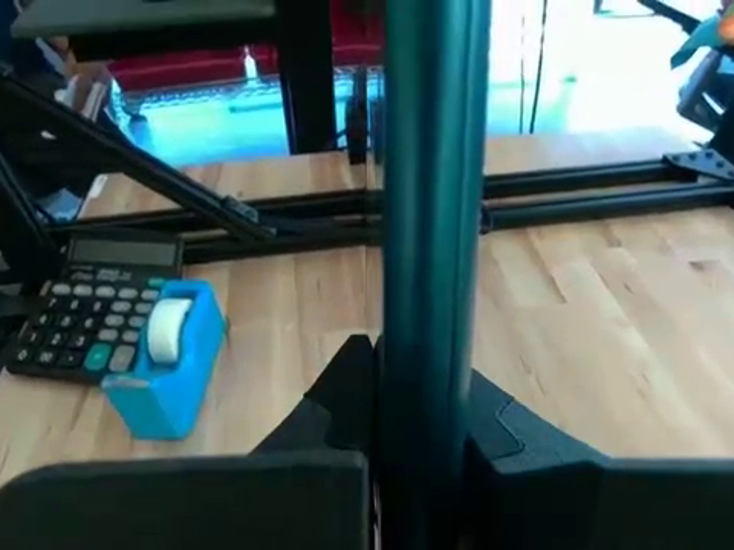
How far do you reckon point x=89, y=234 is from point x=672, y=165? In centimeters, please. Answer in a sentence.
The 3D distance between point x=89, y=234 and point x=672, y=165 comes to 63.2 cm.

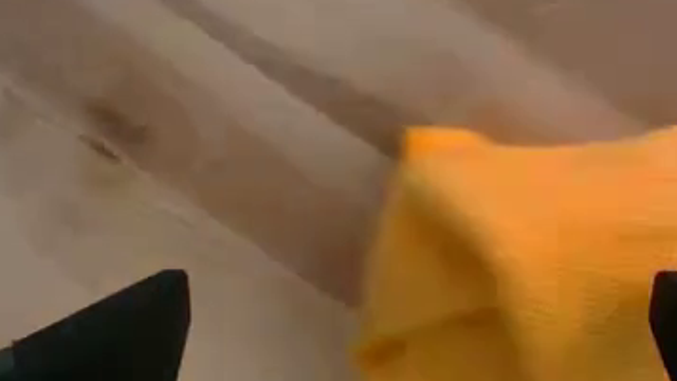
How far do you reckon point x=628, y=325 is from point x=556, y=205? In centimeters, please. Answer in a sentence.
The 3D distance between point x=628, y=325 and point x=556, y=205 comes to 2.9 cm.

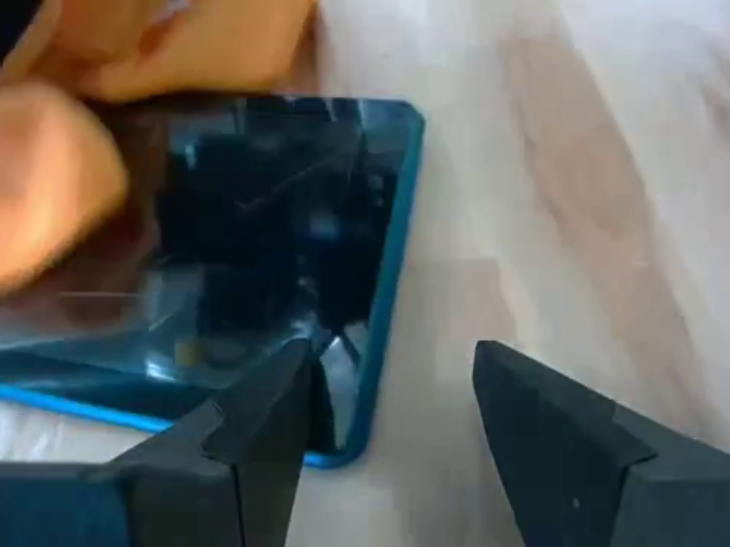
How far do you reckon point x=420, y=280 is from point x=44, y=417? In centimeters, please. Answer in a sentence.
The 3D distance between point x=420, y=280 and point x=44, y=417 comes to 10.7 cm.

